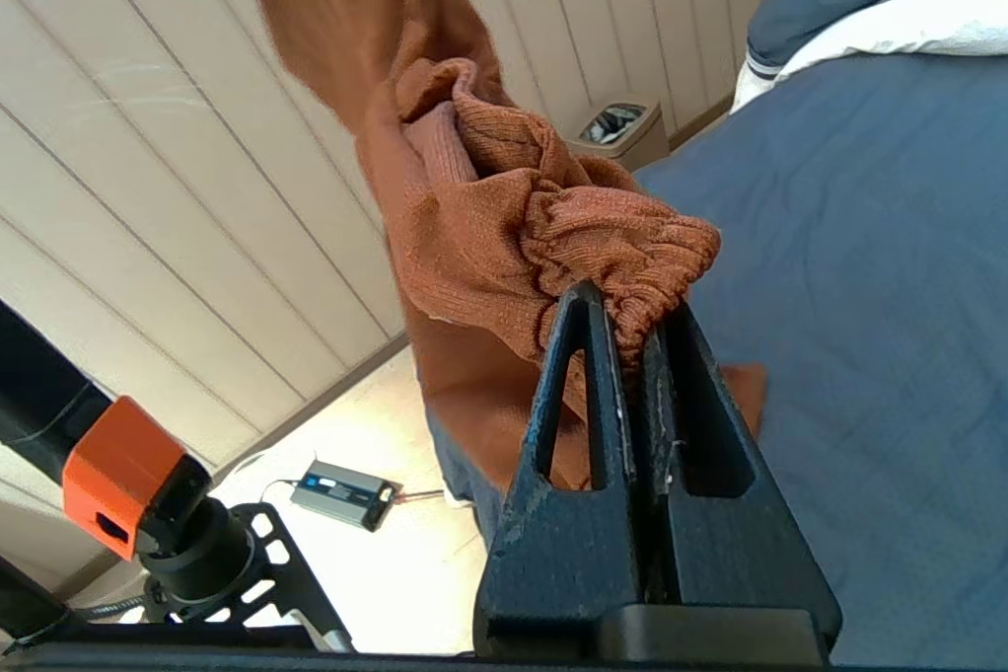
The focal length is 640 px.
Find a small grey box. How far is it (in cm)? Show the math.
Position in the image: (342, 493)
Endpoints: (333, 518), (350, 470)
Size in the image = √((350 - 333)² + (518 - 470)²) = 51 px
True size ≈ 10.9 cm
Depth = focal length · true size / size in the image = 640 · 10.9 / 51 = 136.8 cm
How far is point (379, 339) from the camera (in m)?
1.584
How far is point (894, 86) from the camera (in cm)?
77.2
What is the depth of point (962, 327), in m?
0.562
